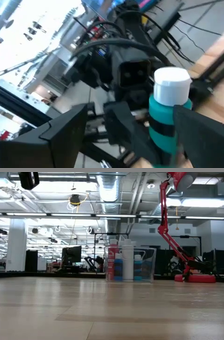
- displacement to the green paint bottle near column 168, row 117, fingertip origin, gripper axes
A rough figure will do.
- Right 3 centimetres; down 1 centimetre; forward 1 centimetre.
